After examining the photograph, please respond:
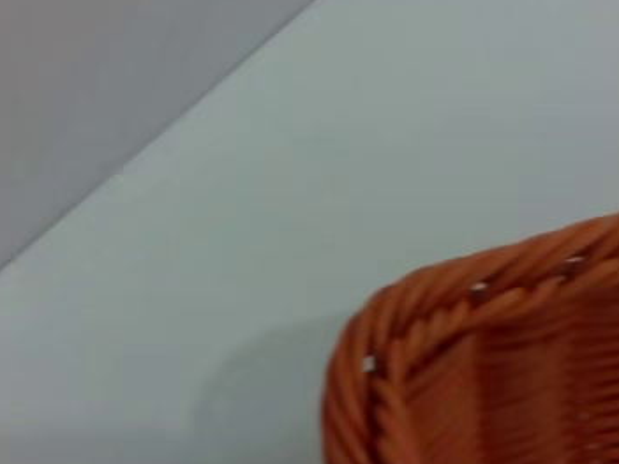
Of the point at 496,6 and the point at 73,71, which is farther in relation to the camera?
the point at 496,6

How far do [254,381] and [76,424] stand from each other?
5.4cm

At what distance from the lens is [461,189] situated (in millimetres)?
360

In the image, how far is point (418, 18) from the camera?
1.304 feet

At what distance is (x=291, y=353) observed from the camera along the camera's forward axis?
0.325 metres

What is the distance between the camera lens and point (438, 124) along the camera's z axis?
1.226 ft

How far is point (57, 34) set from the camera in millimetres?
273

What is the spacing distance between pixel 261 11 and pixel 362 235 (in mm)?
81

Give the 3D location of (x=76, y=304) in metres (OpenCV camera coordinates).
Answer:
(-0.073, 0.023, 0.331)

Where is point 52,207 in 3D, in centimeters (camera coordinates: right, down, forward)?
(-8.0, -0.8, 32.8)

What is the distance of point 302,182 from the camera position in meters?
0.358

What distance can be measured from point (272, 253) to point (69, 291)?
2.58 inches

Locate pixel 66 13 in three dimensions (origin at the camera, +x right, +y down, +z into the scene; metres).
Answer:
(-0.061, -0.055, 0.270)

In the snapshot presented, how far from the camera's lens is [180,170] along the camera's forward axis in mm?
357

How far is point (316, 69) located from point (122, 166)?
0.265 ft

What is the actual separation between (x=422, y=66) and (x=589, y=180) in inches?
2.77

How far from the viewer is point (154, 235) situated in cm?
34.5

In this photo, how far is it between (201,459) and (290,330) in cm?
4.8

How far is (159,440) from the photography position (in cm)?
31.0
